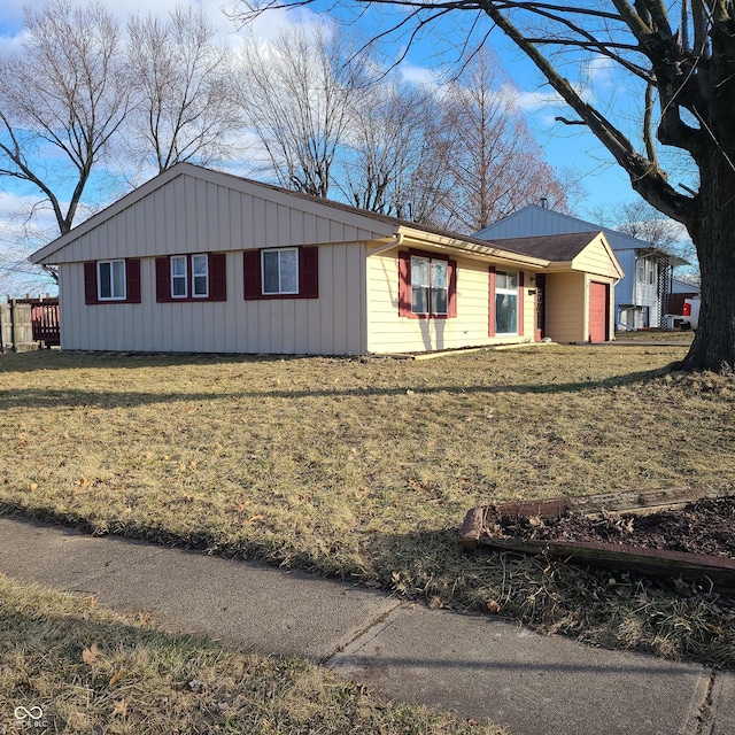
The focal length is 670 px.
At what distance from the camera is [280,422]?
290 inches

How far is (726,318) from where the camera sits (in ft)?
28.1

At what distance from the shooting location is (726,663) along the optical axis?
264 centimetres

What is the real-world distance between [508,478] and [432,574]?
6.30ft

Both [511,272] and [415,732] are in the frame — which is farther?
[511,272]

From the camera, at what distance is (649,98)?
10.2m

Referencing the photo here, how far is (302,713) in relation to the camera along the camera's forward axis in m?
2.28

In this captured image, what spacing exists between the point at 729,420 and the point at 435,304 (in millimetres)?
8812

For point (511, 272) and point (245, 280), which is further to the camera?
point (511, 272)

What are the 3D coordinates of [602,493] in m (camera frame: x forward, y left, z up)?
(4.51, -1.59, -0.85)

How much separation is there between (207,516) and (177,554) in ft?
1.46

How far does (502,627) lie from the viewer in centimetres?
300

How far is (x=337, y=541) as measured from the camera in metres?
3.89

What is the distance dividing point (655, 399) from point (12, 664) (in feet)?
24.2

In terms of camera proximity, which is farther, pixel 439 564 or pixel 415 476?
pixel 415 476

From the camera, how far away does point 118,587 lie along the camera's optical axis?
11.3 feet

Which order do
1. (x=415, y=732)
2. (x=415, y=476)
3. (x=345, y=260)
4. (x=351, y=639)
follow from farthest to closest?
(x=345, y=260) → (x=415, y=476) → (x=351, y=639) → (x=415, y=732)

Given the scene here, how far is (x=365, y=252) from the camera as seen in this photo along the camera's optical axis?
507 inches

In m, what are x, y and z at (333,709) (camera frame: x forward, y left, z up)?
(2.33, 0.12, -1.19)

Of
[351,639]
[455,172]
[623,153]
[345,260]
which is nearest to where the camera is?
[351,639]

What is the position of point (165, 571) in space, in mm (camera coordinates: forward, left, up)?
(3670, 1107, -1119)

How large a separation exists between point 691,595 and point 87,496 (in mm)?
3951

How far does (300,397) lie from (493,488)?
4.37 meters
